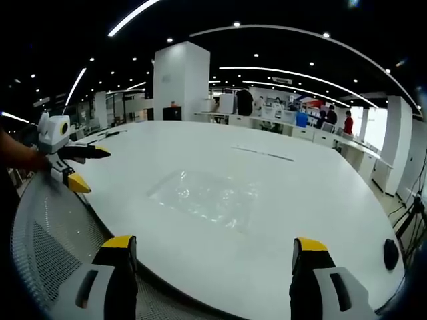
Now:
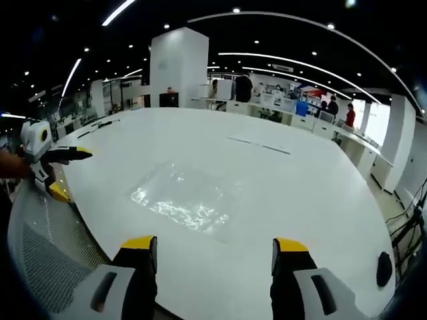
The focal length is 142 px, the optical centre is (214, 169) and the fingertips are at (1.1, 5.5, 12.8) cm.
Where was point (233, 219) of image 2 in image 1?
[249, 216]
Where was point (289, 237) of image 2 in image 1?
[308, 236]
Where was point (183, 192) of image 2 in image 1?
[199, 193]
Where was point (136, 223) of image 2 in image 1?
[157, 219]
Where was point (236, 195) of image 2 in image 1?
[248, 197]
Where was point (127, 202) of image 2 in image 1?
[147, 202]
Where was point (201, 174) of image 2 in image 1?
[214, 179]
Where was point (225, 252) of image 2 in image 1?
[245, 243]
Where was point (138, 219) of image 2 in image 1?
[159, 215]
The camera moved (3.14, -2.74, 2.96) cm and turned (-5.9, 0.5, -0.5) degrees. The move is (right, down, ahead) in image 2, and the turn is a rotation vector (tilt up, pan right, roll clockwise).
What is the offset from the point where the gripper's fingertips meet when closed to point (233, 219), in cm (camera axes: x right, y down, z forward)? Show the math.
Same point in image 1: (249, 216)
Lens distortion: small
With the camera's turn undone = (249, 216) rotated by (5.9, -0.5, 0.5) degrees = (246, 200)
Parallax in y = 200 - 219 = -19 px
Pixels from centre = 200 - 169 = 31 px
Depth = (focal length * move down - pixels from centre * move ahead) / parallax = (142 * (-2.74) - 31 * 2.96) / (-19) = (-389.08 - 91.76) / (-19) = -480.84 / (-19) = 25.3 cm
Right of the camera: about 3.6 cm
Down from the camera: about 9.3 cm
Offset = (right, down, depth) - fingertips = (3.6, 9.3, 25.3) - (1.1, 5.5, 12.8) = (2.5, 3.8, 12.5) cm
If I closed now, would that point be between the fingertips? no
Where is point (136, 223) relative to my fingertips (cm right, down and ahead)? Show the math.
Same point in image 1: (157, 219)
Lens distortion: too large to triangulate
Estimated depth: about 21.7 cm
Right of the camera: about -14.1 cm
Down from the camera: about 9.8 cm
Offset = (right, down, depth) - fingertips = (-14.1, 9.8, 21.7) - (1.1, 5.5, 12.8) = (-15.2, 4.3, 8.9) cm
If I closed now, would that point be between the fingertips? no
